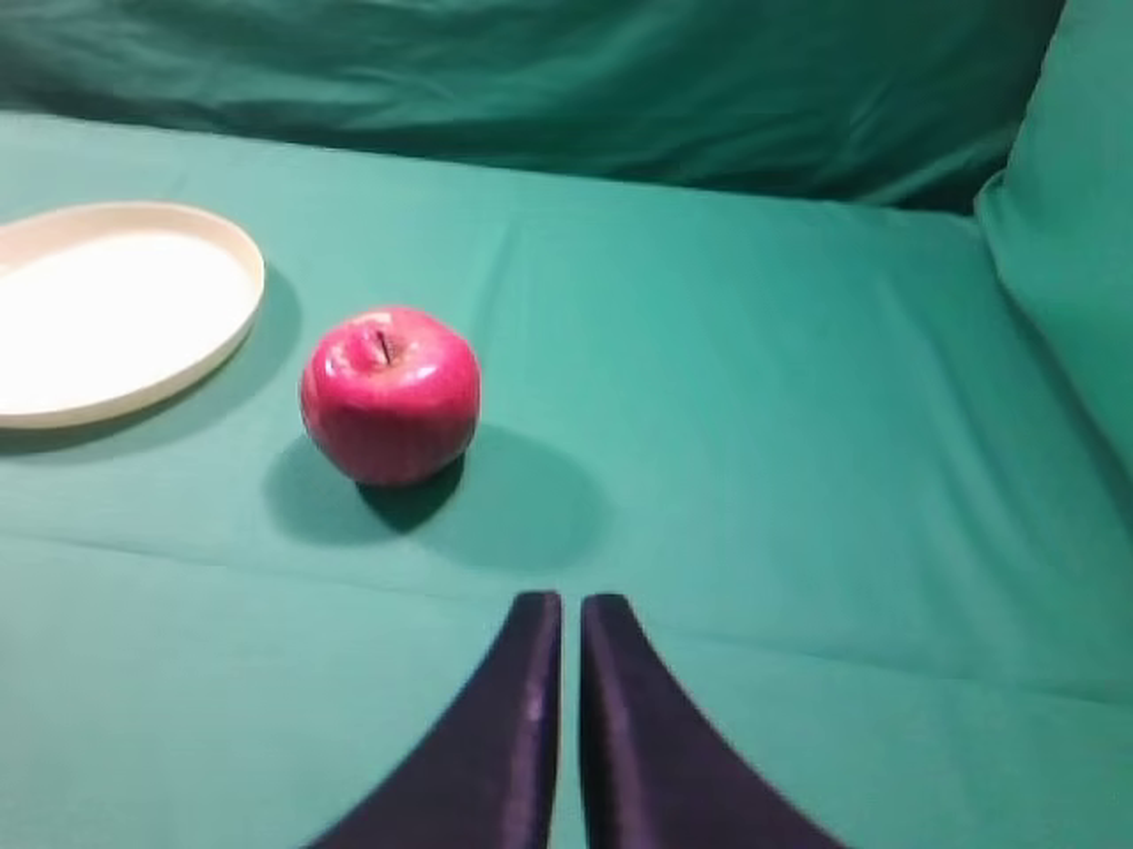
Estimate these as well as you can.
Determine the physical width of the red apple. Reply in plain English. roughly 7.7 centimeters
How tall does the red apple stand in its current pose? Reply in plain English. Its top is 7.0 centimeters up.
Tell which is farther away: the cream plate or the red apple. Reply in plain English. That's the cream plate.
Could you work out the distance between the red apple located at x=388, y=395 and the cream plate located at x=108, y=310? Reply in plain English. roughly 23.0 centimeters
